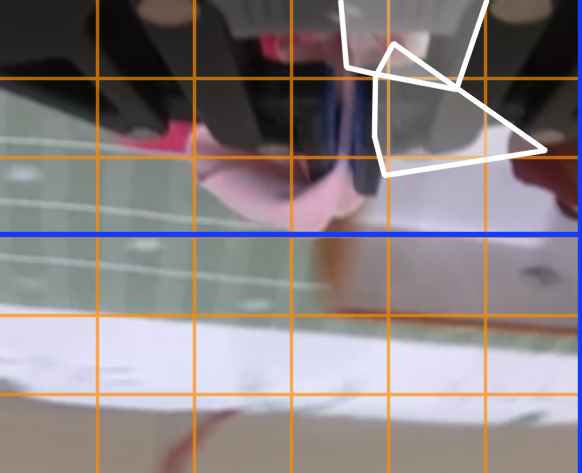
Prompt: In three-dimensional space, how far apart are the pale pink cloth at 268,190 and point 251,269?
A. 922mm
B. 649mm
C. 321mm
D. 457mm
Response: C

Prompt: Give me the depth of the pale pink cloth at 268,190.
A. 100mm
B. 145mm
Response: B

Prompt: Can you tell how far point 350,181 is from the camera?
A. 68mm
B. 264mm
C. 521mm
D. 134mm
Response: D

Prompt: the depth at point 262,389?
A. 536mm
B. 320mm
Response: A

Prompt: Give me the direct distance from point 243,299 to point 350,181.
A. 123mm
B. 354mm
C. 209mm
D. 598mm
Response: B

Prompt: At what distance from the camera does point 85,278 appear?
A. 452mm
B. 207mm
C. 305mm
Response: A

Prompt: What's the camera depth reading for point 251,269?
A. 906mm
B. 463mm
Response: B

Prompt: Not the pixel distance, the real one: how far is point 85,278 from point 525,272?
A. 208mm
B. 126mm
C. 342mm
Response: C

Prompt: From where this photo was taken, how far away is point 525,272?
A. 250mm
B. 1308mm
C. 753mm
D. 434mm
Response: D

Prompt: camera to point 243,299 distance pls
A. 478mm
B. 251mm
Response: A

